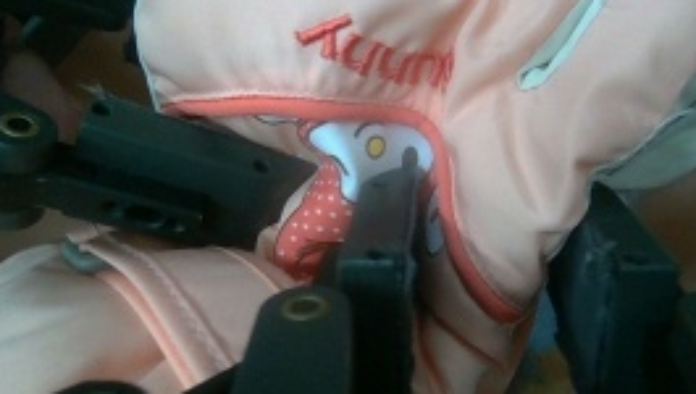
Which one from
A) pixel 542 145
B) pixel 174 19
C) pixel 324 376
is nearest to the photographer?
pixel 324 376

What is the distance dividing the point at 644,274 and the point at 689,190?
10.4 cm

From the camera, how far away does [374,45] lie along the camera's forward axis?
8.8 cm

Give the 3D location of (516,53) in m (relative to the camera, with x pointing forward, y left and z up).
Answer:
(0.080, -0.024, 0.021)

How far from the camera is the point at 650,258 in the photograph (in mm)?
68

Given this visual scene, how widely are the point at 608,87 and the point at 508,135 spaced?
15mm

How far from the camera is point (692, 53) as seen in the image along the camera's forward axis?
0.223 ft

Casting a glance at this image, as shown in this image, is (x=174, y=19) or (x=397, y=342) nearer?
(x=397, y=342)

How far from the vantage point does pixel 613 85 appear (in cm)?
7.1

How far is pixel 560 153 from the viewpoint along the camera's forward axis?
75 mm

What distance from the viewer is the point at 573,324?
0.08 m

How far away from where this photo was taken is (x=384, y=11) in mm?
85

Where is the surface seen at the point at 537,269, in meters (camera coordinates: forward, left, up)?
(0.083, -0.029, -0.011)

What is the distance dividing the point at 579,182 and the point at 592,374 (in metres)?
0.03

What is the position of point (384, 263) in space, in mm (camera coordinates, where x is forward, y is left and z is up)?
(69, -5, -8)

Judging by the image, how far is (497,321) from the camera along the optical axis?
0.09m

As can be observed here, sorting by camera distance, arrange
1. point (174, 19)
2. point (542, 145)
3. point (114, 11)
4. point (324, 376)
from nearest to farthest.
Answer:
point (324, 376)
point (542, 145)
point (174, 19)
point (114, 11)

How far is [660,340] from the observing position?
2.67 inches

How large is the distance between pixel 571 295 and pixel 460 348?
0.066 ft

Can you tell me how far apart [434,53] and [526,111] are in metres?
0.02

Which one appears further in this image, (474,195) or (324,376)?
(474,195)
